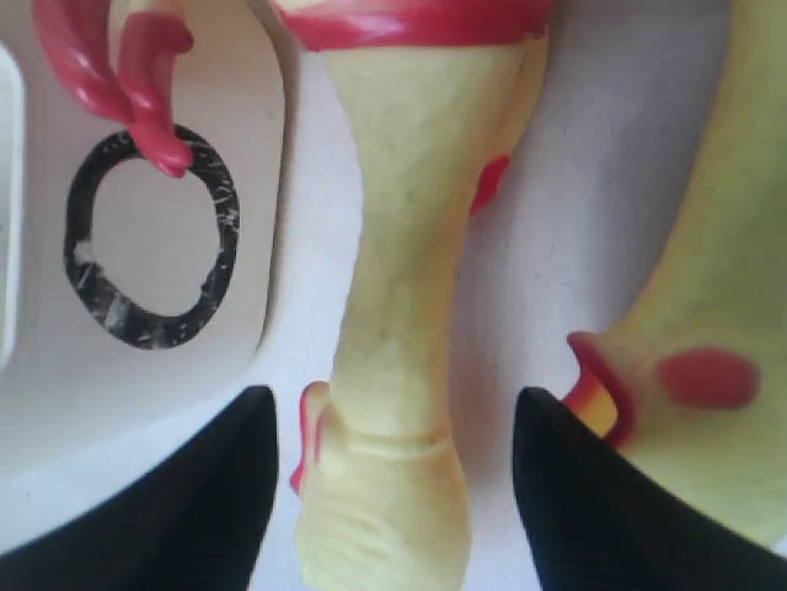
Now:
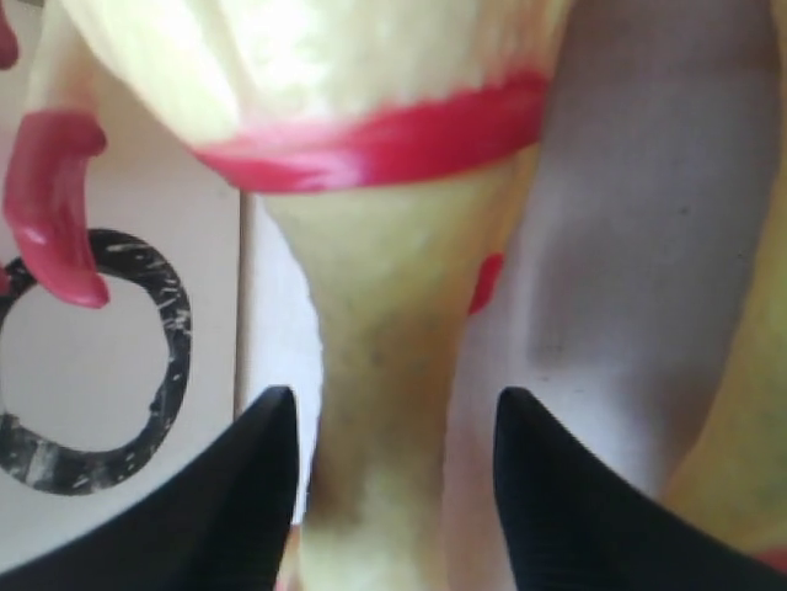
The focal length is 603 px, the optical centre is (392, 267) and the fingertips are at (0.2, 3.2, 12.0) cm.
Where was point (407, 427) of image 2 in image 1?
[428, 258]
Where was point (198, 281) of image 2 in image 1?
[246, 186]
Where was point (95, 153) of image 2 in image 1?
[183, 51]
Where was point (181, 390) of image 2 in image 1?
[226, 280]
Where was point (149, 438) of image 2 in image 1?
[199, 315]
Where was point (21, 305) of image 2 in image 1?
[112, 176]
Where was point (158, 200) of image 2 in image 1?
[221, 110]
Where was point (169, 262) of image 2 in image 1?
[225, 165]
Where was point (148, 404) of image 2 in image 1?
[200, 284]
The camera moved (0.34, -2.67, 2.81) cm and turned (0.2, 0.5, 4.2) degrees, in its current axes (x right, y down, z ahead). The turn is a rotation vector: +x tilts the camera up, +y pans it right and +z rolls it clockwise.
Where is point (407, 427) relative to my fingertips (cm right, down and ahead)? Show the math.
Match in image 1: (428, 258)
Lens distortion: small
Without the rotation = (428, 258) rotated by (-0.2, -0.5, -4.2) degrees = (422, 258)
Disparity in y = 258 - 427 = -169 px
Pixels from centre = 258 - 267 = -9 px
Depth = (focal length * move down - pixels from centre * move ahead) / disparity = (603 * (-2.67) - (-9) * 2.81) / (-169) = (-1610.01 - (-25.29)) / (-169) = -1584.72 / (-169) = 9.4 cm
Right of the camera = (x - centre x) * depth / focal length = (407 - 392) * 9.4 / 603 = 0.2 cm
Down from the camera = (y - centre y) * depth / focal length = (427 - 267) * 9.4 / 603 = 2.5 cm
Offset = (right, down, depth) - fingertips = (0.2, 2.5, 9.4) - (0.2, 3.2, 12.0) = (0.0, -0.7, -2.6) cm
Between the fingers? maybe
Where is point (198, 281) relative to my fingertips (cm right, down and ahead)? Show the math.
Match in image 1: (246, 186)
Lens distortion: small
Without the rotation = (246, 186) rotated by (-0.2, -0.5, -4.2) degrees = (235, 199)
Disparity in y = 199 - 281 = -82 px
Pixels from centre = 199 - 267 = -68 px
Depth = (focal length * move down - pixels from centre * move ahead) / disparity = (603 * (-2.67) - (-68) * 2.81) / (-82) = (-1610.01 - (-191.08)) / (-82) = -1418.93 / (-82) = 17.3 cm
Right of the camera = (x - centre x) * depth / focal length = (198 - 392) * 17.3 / 603 = -5.6 cm
Down from the camera = (y - centre y) * depth / focal length = (281 - 267) * 17.3 / 603 = 0.4 cm
Offset = (right, down, depth) - fingertips = (-5.6, 0.4, 17.3) - (0.2, 3.2, 12.0) = (-5.8, -2.8, 5.3) cm
Between the fingers? no
